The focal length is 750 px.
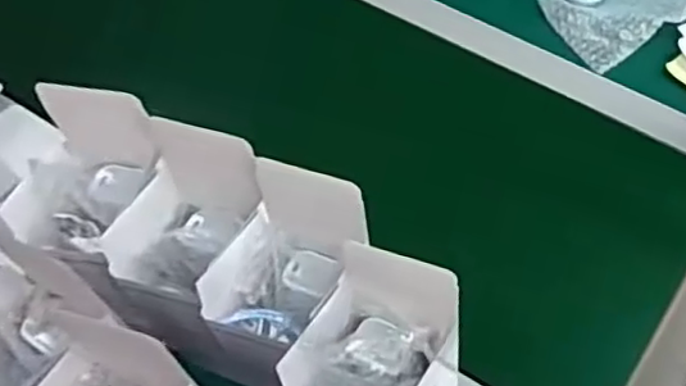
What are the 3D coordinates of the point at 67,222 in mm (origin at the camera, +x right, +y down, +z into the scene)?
(-180, 18, 568)

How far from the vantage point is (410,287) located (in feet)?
1.492

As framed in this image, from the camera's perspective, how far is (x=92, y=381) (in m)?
0.489

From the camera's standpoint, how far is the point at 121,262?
53.3cm

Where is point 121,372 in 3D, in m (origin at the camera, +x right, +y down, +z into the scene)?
(-0.124, 0.104, 0.493)

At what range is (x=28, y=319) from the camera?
526 millimetres

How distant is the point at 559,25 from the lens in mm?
788

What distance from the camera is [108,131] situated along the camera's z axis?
522mm

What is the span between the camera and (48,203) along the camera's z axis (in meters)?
0.559

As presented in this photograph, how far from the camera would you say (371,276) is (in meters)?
0.465

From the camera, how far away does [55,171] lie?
0.551 metres
